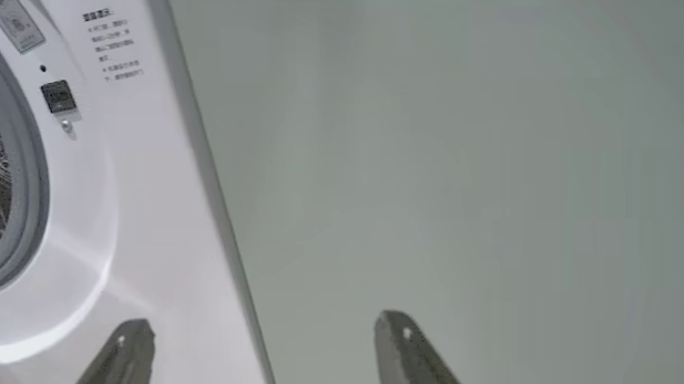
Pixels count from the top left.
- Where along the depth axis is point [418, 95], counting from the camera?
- 388 millimetres
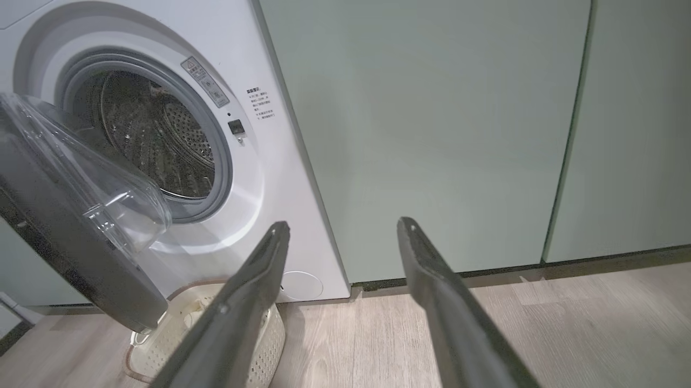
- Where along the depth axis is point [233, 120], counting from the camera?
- 432 millimetres
